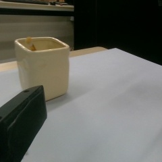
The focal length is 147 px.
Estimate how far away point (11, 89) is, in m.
0.319
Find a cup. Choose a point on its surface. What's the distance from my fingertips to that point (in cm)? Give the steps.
Where the fingertips would meet: pixel (113, 89), depth ≈ 11.2 cm
Cup: pixel (42, 66), depth ≈ 25.0 cm
Ahead = object depth - fingertip depth = 25.0 - 11.2 = 13.8 cm
Right of the fingertips ≈ -10.8 cm
Down from the fingertips ≈ -3.1 cm
Straight-line distance = √(ahead² + right² + down²) = √(13.8² + (-10.8)² + (-3.1)²) = 17.8 cm
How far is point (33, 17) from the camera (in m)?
1.428
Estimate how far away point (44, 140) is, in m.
0.220
